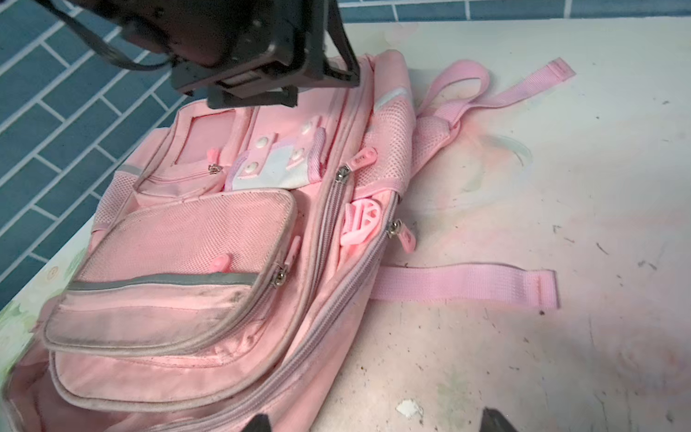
Of the point at <639, 429> and the point at <117, 154>, nearest the camera position is the point at <639, 429>.
The distance of the point at <117, 154> from the point at <25, 130> is about 11.1 centimetres.
From the lens, the point at <192, 282> is about 24.6 centimetres away.
